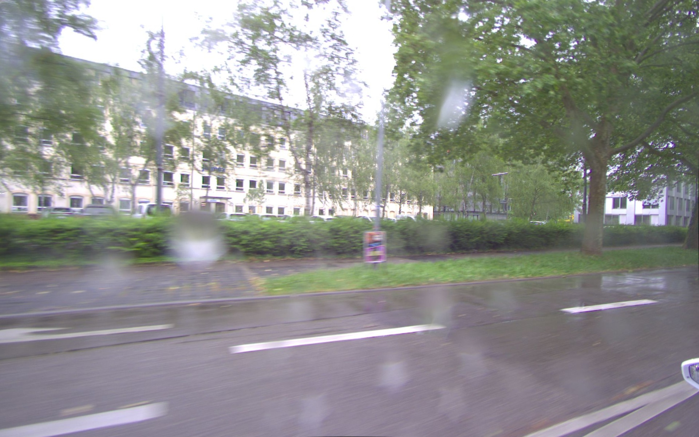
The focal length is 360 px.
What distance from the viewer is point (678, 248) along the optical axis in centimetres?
2312

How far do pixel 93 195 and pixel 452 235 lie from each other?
118ft

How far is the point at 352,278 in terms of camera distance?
30.3 ft

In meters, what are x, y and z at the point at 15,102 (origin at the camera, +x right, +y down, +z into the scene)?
(-10.04, -3.40, 10.70)

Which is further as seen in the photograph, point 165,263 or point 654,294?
point 165,263

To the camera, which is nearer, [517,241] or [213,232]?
[213,232]

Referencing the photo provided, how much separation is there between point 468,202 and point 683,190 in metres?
45.7

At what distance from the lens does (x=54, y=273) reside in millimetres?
9754

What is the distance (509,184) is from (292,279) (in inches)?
1896

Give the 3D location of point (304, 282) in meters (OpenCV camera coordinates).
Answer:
(-1.14, 1.40, 8.57)

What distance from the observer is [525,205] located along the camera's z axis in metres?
55.0

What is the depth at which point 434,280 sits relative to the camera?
382 inches

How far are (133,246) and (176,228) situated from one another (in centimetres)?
134

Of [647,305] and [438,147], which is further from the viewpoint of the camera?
[438,147]

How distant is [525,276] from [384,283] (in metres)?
5.10

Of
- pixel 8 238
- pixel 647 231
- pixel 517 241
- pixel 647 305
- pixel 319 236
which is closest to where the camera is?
pixel 647 305

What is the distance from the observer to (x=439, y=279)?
9871mm

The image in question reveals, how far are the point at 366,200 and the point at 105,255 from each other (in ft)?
158

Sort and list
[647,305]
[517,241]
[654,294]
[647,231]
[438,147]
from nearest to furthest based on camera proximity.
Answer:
[647,305]
[654,294]
[438,147]
[517,241]
[647,231]

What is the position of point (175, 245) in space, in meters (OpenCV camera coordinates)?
(-5.79, 0.77, 11.73)

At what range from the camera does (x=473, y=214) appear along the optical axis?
2065 centimetres

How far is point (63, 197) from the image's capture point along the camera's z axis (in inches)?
1677

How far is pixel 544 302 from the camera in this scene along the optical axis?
7.48 meters
